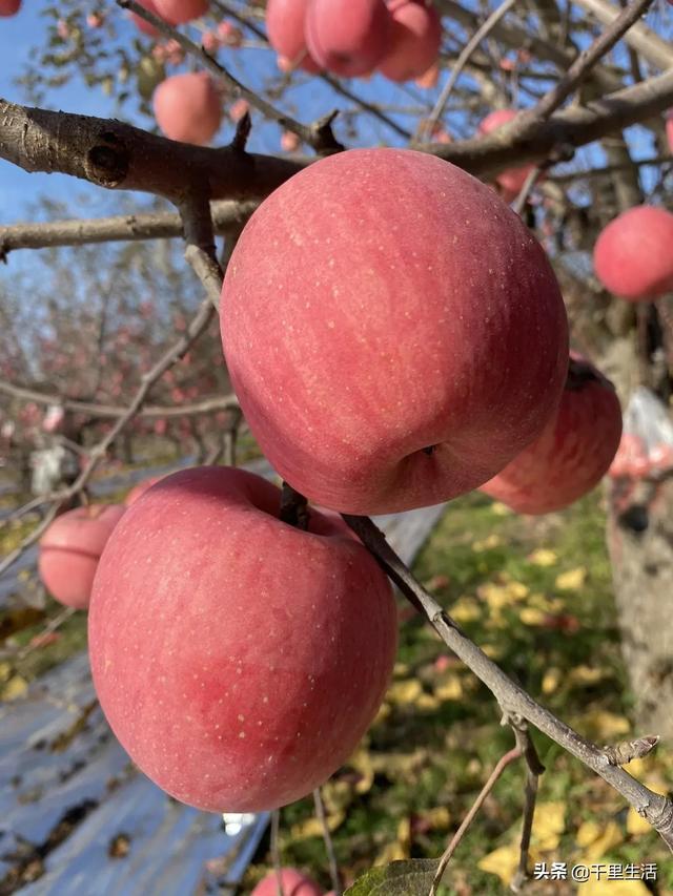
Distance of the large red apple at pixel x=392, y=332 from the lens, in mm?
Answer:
Around 228 millimetres.
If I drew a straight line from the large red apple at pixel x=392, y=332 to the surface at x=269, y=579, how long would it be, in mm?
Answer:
Around 76 millimetres.
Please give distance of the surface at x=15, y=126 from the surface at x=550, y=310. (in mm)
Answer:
Around 151 millimetres.
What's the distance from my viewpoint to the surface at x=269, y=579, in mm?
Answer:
Around 254 millimetres.
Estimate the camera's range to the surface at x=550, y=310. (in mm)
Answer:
Around 240 millimetres.
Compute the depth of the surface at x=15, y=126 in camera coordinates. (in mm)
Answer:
Around 252 millimetres.
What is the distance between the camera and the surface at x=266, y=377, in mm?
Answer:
Around 241 millimetres.
